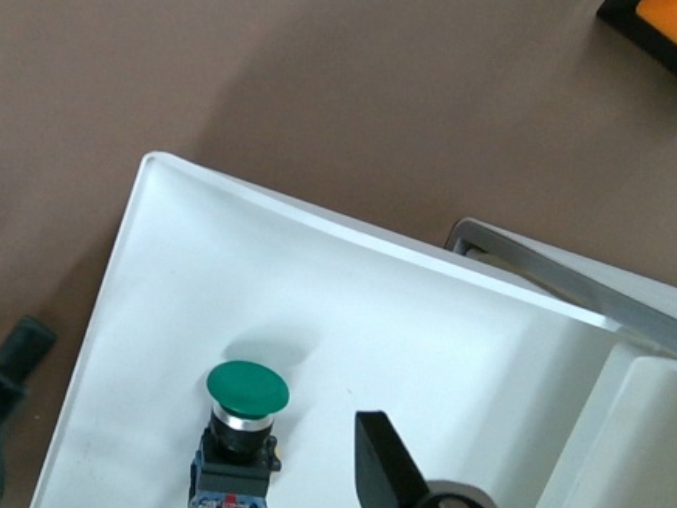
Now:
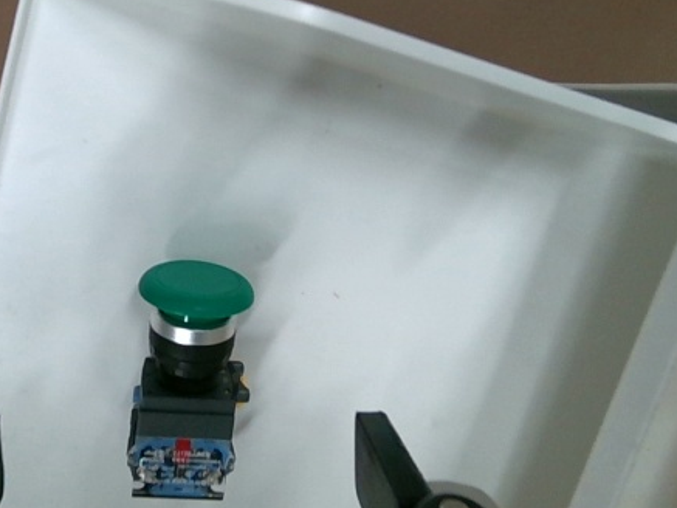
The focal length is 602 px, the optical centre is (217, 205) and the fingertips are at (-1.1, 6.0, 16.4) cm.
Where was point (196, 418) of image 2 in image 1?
[241, 480]
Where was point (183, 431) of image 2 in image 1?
[231, 489]
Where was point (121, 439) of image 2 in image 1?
[181, 485]
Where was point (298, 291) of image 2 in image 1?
[320, 387]
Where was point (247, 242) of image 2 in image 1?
[285, 349]
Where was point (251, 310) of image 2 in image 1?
[286, 406]
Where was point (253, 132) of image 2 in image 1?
[295, 273]
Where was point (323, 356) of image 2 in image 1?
[336, 436]
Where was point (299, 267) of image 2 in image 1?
[323, 370]
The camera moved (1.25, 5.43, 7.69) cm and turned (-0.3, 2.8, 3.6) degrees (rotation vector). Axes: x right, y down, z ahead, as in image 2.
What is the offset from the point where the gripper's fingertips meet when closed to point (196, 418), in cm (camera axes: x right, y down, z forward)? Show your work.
Match in image 1: (241, 480)
Lens distortion: small
With the camera's turn undone = (241, 480) rotated by (0.3, -2.8, -3.6) degrees = (229, 475)
Parallax in y = 475 - 418 = 57 px
Pixels from centre = 475 - 205 = 270 px
Depth = (focal length * move down - pixels from centre * move ahead) / parallax = (602 * 5.43 - 270 * 7.69) / 57 = (3268.86 - 2076.3) / 57 = 1192.56 / 57 = 20.9 cm
Right of the camera = (x - centre x) * depth / focal length = (196 - 217) * 20.9 / 602 = -0.7 cm
Down from the camera = (y - centre y) * depth / focal length = (418 - 205) * 20.9 / 602 = 7.4 cm
Offset = (right, down, depth) - fingertips = (-0.7, 7.4, 20.9) - (-1.1, 6.0, 16.4) = (0.4, 1.4, 4.5) cm
Would the fingertips close on that exact spot? no
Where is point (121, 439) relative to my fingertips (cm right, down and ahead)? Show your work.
Match in image 1: (181, 485)
Lens distortion: small
With the camera's turn undone = (181, 485) rotated by (0.3, -2.8, -3.6) degrees = (169, 485)
Parallax in x = 169 - 121 = 48 px
Pixels from centre = 169 - 217 = -48 px
Depth = (focal length * move right - pixels from centre * move ahead) / parallax = (602 * 1.25 - (-48) * 7.69) / 48 = (752.5 - (-369.12)) / 48 = 1121.62 / 48 = 23.4 cm
Right of the camera = (x - centre x) * depth / focal length = (121 - 217) * 23.4 / 602 = -3.7 cm
Down from the camera = (y - centre y) * depth / focal length = (439 - 205) * 23.4 / 602 = 9.1 cm
Offset = (right, down, depth) - fingertips = (-3.7, 9.1, 23.4) - (-1.1, 6.0, 16.4) = (-2.6, 3.1, 7.0) cm
Would the fingertips close on that exact spot? no
